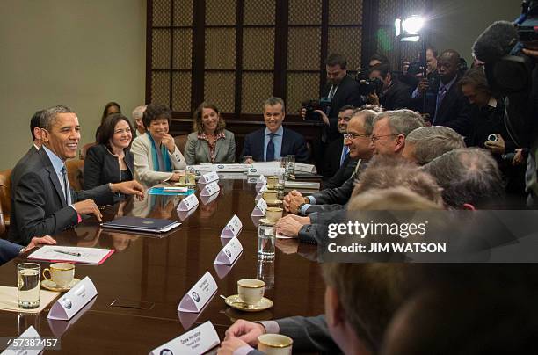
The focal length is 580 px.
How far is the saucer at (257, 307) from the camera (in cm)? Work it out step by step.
Edge pixels: (224, 301), (273, 305)
Physical size ≈ 13.9 cm
Size in the image = √((273 − 224)² + (305 − 301)²) = 49 px
Distance = focal length × physical size / size in the image = 580 × 13.9 / 49 = 164.5 cm
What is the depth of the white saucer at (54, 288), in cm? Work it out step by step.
Edge pixels: (41, 283), (79, 281)
Physical size ≈ 11.5 cm
Size in the image = √((79 − 41)² + (283 − 281)²) = 38 px
Distance = focal length × physical size / size in the image = 580 × 11.5 / 38 = 175.5 cm
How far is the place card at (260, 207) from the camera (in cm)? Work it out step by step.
Edge pixels: (262, 198), (252, 216)
Physical size ≈ 11.0 cm
Size in the image = √((262 − 252)² + (216 − 198)²) = 21 px
Distance = focal length × physical size / size in the image = 580 × 11.0 / 21 = 303.8 cm
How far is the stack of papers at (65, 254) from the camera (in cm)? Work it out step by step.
Edge pixels: (32, 252), (109, 257)
Physical size ≈ 27.8 cm
Size in the image = √((109 − 32)² + (257 − 252)²) = 77 px
Distance = focal length × physical size / size in the image = 580 × 27.8 / 77 = 209.4 cm
